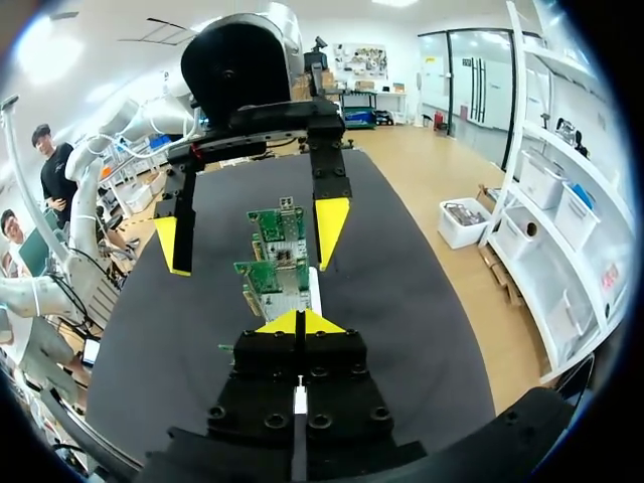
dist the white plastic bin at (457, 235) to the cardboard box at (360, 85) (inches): 138
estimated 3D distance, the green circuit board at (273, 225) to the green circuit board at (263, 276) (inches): 3
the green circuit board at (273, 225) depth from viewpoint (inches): 10
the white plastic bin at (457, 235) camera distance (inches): 46
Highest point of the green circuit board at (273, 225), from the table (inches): 6
